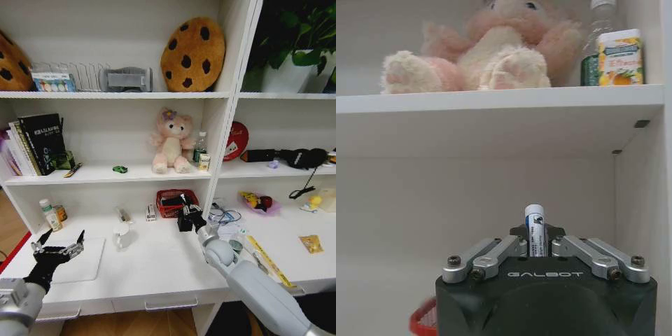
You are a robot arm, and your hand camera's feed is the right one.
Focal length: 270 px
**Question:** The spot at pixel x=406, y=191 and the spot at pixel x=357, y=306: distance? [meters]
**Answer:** 0.22 m

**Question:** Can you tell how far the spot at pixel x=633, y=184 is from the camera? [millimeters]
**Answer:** 313 mm

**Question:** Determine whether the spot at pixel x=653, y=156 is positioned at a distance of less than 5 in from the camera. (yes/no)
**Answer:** No

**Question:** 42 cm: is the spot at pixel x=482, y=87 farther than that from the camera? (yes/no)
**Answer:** No

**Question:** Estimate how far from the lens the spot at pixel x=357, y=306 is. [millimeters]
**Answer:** 503 mm

